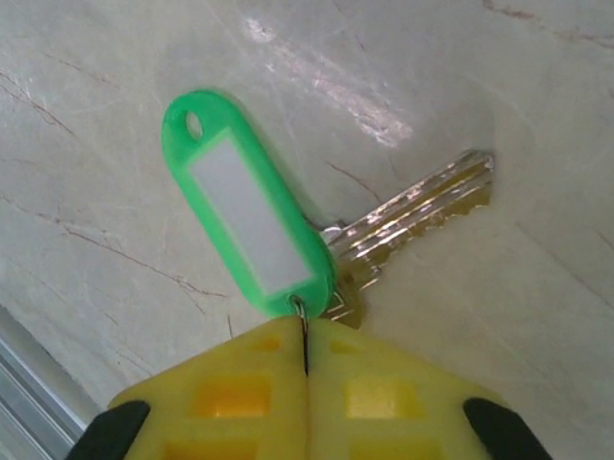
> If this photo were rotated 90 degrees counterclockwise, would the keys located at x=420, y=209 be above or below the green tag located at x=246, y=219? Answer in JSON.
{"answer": "above"}
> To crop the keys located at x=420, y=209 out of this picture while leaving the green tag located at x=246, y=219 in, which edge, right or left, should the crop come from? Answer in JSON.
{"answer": "right"}
